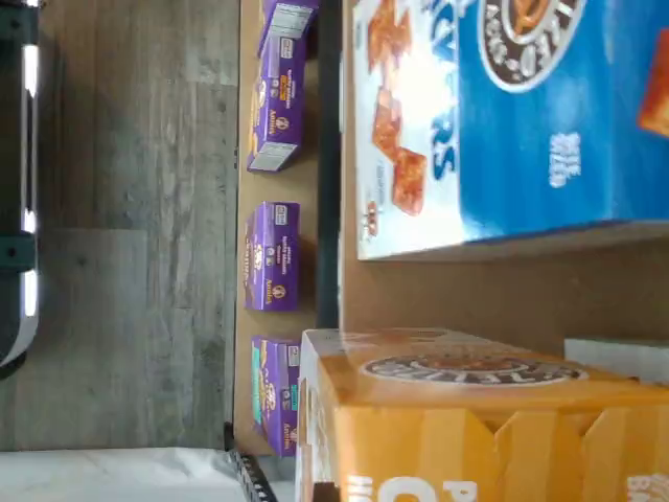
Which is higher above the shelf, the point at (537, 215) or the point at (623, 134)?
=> point at (623, 134)
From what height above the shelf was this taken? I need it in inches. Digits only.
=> 13.2
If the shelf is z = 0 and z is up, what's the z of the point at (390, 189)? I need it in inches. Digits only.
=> 2.4
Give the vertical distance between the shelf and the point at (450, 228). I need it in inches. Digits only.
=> 4.9
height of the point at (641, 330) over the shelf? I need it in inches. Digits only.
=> 0.0
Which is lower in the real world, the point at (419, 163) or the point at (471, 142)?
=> point at (419, 163)
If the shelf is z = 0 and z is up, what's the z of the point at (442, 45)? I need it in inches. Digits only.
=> 4.8
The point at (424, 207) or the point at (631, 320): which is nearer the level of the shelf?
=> point at (631, 320)
